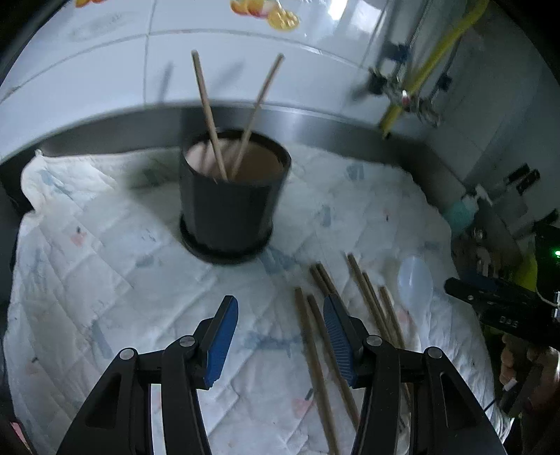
How far does the camera sit from the point at (146,220) in millimeters? A rough figure will do.
233 millimetres
I want the one farther from the camera, the point at (427,289) or the point at (158,123).
the point at (427,289)
What's the distance to the point at (447,286) from the camera position in millimeters? A rough figure will do.
178 millimetres
From this vantage point, how far off is the point at (282,68) in millimeters? A rough figure will do.
242 millimetres
How much further from the camera does the point at (406,162) appear to be than the point at (120,325) in millimeters? A rough figure will do.
320 millimetres
